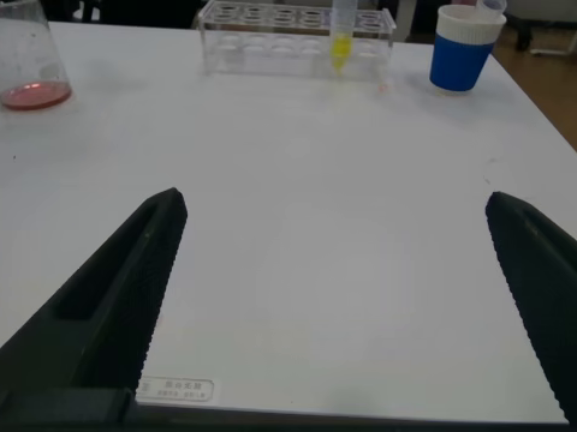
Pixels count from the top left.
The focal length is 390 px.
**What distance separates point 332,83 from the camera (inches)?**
20.1 inches.

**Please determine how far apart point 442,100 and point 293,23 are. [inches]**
8.3 inches.

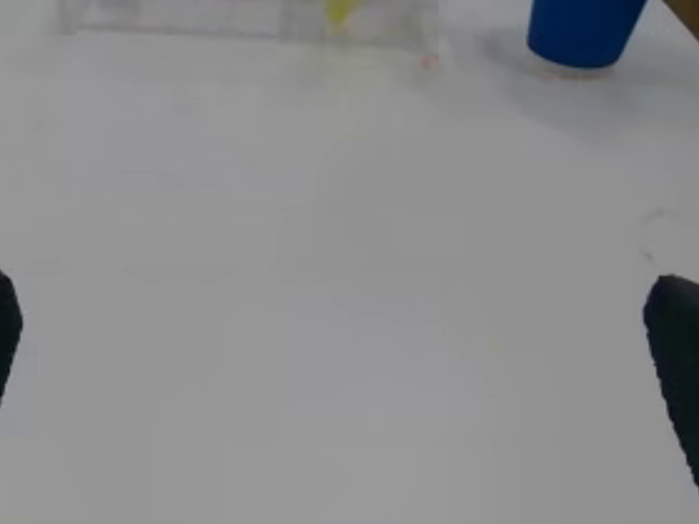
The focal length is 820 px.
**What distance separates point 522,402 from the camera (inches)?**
12.1 inches.

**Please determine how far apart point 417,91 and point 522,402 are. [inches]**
9.6 inches.

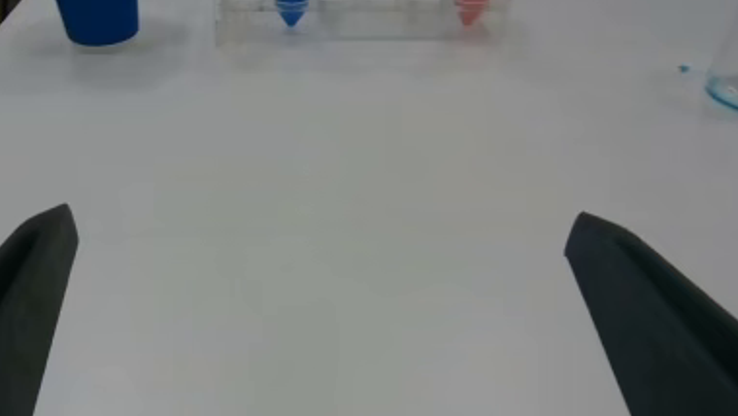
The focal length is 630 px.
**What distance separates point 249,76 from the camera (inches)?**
18.7 inches.

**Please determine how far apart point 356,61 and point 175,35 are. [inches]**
6.1 inches.

